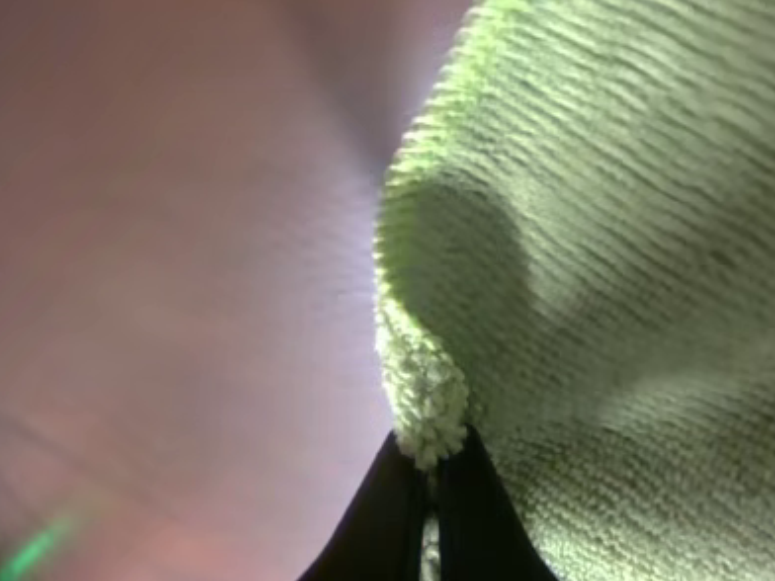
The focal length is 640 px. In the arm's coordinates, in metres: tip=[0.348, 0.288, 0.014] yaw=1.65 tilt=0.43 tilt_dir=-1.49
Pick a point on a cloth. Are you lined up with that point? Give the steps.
Cloth: at (720, 232)
Where the gripper would land: (484, 381)
Gap right in the picture ≈ 0.033 m
Gap up in the picture ≈ 0.039 m
Picture right, in the arm's axes = (cos(yaw), sin(yaw)) = (cos(1.65), sin(1.65)) = (-0.079, 0.997)
Picture up, in the arm's axes = (-sin(yaw), cos(yaw)) = (-0.997, -0.079)
Move = gap right × picture right + gap up × picture up = 0.033 × (-0.079, 0.997) + 0.039 × (-0.997, -0.079) = (-0.041, 0.030) m
Goal = tip + move = (0.348, 0.288) + (-0.041, 0.030) = (0.307, 0.318) m
Length of the move = √((-0.041)² + 0.030²) = 0.051 m
Lined up (within 0.02 m)? 0.051 ≥ 0.02, so no
